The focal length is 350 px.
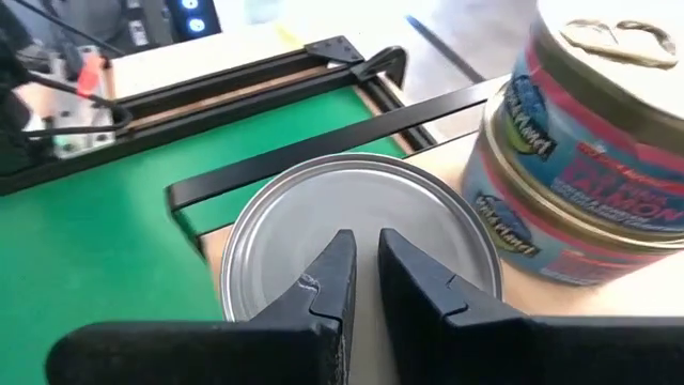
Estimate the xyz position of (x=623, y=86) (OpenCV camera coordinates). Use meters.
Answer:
(0.074, -0.028, 0.090)

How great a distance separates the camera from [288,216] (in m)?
0.12

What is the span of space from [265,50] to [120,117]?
19.1 cm

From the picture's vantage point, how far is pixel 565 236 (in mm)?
124

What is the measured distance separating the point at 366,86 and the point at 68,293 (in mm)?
350

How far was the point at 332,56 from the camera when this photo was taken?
0.42 m

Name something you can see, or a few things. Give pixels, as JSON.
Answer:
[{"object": "silver-topped tin", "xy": [358, 229]}]

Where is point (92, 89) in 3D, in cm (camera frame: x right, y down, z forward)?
(-26.7, -11.1, 36.7)

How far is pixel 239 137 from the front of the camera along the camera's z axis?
0.37 metres

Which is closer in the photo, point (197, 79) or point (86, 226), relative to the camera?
point (86, 226)

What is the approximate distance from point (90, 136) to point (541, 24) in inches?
15.66

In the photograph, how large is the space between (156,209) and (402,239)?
293 millimetres

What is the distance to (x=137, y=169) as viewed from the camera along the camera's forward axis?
1.139ft

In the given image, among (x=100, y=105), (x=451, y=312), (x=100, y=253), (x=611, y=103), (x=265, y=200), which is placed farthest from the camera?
(x=100, y=105)

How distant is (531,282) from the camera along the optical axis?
15.1 cm

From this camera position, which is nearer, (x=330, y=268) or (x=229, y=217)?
(x=330, y=268)

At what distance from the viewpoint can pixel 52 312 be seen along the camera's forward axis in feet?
0.88

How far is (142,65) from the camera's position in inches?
16.98
